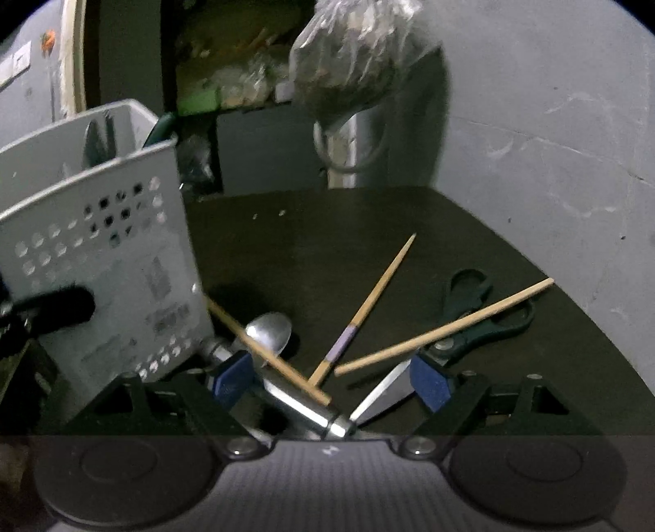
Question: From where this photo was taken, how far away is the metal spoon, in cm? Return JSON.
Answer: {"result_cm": 19.5}

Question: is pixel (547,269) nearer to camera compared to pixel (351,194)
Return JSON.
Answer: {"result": true}

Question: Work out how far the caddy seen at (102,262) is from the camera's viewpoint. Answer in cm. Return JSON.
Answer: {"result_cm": 11.8}

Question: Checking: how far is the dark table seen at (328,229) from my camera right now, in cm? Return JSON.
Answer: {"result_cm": 35.5}

